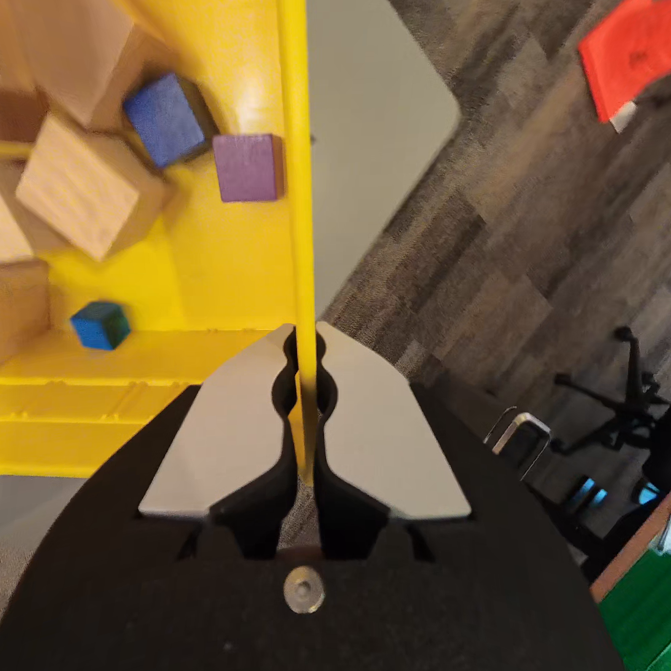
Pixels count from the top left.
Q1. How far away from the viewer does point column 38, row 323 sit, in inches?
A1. 7.2 inches

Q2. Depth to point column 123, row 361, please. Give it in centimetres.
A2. 17.1 centimetres

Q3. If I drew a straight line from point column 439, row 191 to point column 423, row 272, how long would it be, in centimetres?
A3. 27.7 centimetres

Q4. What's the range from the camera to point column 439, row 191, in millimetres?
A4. 1248 millimetres

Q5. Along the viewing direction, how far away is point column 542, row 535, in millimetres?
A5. 61 millimetres

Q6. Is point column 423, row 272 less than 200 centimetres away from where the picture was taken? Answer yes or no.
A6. yes

